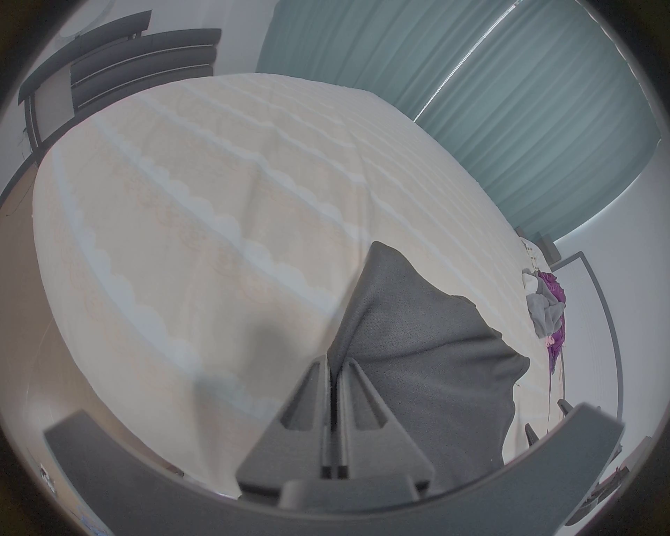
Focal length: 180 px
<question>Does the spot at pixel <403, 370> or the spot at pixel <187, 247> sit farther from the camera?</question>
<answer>the spot at pixel <403, 370></answer>
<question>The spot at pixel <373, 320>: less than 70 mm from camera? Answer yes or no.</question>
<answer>no</answer>
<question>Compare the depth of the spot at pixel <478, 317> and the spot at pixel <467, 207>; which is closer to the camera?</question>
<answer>the spot at pixel <478, 317></answer>
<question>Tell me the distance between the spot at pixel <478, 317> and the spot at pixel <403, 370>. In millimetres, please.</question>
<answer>around 142 mm</answer>
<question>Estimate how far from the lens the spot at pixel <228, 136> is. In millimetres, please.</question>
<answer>around 148 mm</answer>
